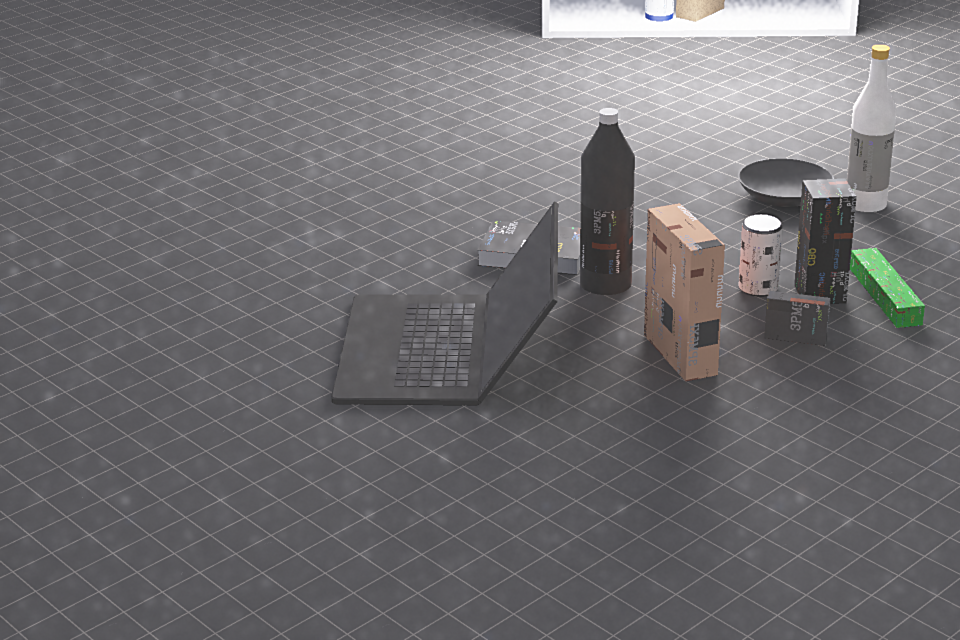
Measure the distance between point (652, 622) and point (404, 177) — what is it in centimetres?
139.9

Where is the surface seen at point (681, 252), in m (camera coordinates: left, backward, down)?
(-0.299, -2.576, -0.100)

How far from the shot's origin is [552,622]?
7.058 ft

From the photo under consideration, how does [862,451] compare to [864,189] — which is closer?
[862,451]

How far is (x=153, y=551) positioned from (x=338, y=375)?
1.572 feet

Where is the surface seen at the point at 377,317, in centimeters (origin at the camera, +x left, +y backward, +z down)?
(16.7, -282.2, -0.4)

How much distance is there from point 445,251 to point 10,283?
2.466 ft

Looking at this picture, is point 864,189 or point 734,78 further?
point 734,78

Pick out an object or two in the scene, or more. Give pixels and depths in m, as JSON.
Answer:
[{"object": "laptop", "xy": [448, 334], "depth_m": 2.769}, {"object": "can", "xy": [760, 255], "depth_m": 2.844}]

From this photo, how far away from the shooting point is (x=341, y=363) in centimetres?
269.5

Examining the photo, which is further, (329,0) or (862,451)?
(329,0)

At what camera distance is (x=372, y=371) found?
2.672 metres

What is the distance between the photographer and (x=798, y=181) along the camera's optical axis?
3258 mm

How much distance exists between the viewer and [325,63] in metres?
3.886

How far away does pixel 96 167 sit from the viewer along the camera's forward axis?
3.404 meters

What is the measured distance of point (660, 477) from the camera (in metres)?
2.425

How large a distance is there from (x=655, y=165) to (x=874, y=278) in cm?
63.7

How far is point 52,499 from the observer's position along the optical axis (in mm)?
2407
